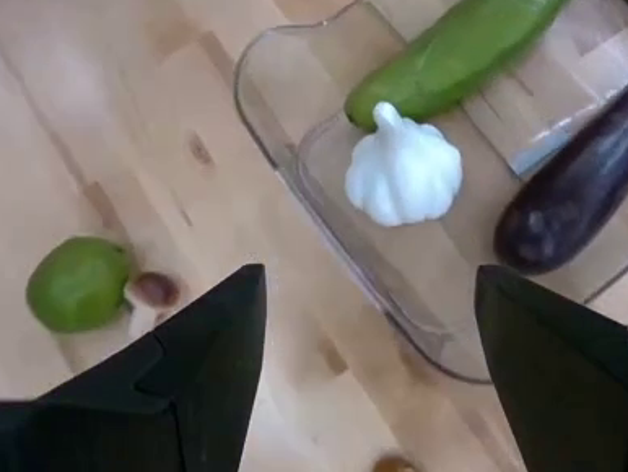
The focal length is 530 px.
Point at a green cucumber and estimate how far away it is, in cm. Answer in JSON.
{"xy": [484, 36], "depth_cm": 28.2}
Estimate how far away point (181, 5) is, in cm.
34.3
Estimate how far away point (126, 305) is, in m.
0.286
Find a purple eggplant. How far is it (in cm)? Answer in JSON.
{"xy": [555, 215], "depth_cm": 26.5}
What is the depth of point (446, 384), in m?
0.284
